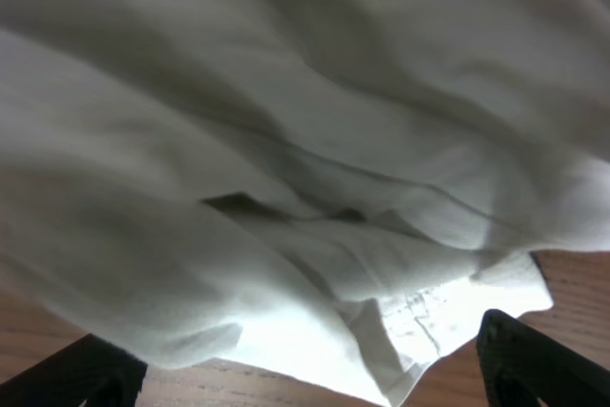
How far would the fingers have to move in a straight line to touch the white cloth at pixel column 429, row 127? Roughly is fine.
The distance from the fingertips to the white cloth at pixel column 429, row 127 is 2 in.

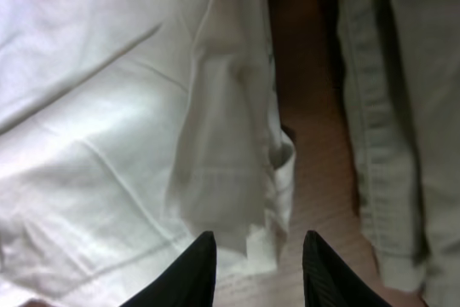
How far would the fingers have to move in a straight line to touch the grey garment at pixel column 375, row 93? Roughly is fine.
The distance from the fingertips to the grey garment at pixel column 375, row 93 is 3 in.

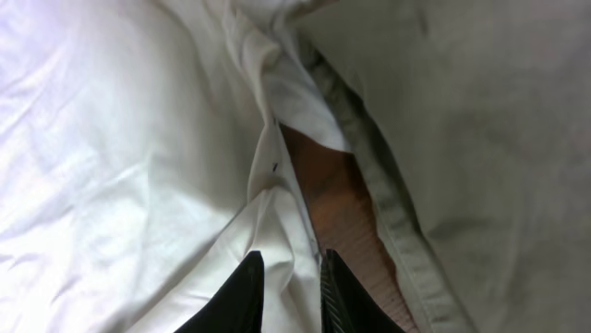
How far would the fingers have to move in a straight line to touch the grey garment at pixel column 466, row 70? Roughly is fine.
The distance from the fingertips to the grey garment at pixel column 466, row 70 is 4 in.

